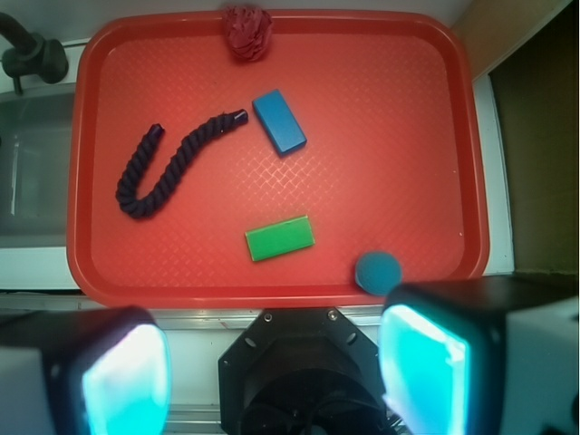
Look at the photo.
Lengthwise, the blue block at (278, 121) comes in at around 7 cm.
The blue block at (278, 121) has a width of 3 cm.
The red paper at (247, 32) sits 30 cm from the camera.
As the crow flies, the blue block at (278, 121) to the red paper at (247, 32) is 10 cm.
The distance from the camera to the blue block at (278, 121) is 31 cm.
